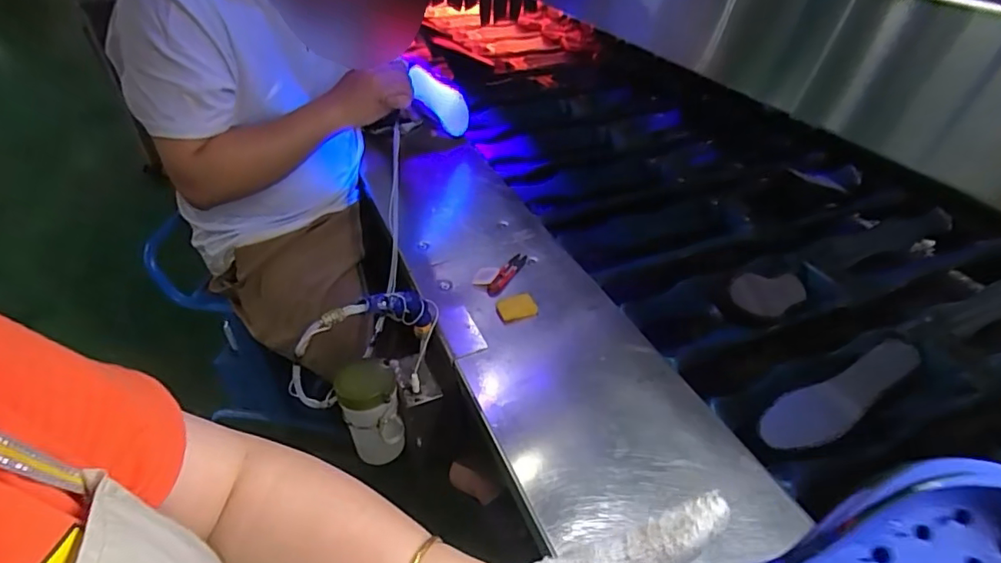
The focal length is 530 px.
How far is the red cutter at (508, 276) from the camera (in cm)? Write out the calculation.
Opposite edges: (523, 254), (488, 294)
Actual size across the view ≈ 7.8 cm
Apparent size = √((523 - 488)² + (294 - 254)²) = 53 px
Depth = focal length × actual size / apparent size = 530 × 7.8 / 53 = 78.0 cm
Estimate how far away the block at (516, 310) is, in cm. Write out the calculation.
Opposite edges: (497, 313), (535, 302)
Actual size across the view ≈ 5.4 cm
Apparent size = √((535 - 497)² + (313 - 302)²) = 40 px
Depth = focal length × actual size / apparent size = 530 × 5.4 / 40 = 71.5 cm
